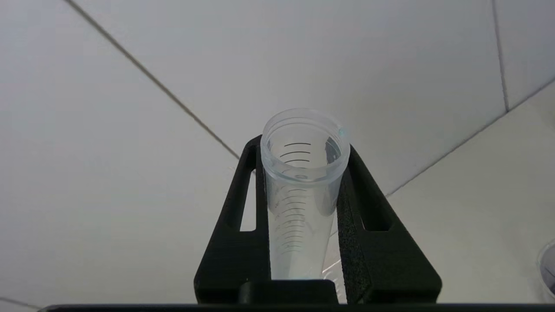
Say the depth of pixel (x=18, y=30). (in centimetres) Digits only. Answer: 25.2
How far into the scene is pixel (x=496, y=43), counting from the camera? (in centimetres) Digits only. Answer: 40.8
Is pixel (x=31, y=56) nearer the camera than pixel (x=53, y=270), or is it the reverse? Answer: pixel (x=31, y=56)
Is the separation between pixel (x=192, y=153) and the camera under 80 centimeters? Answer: Yes.
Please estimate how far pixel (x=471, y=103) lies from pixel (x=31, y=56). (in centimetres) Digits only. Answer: 59.1
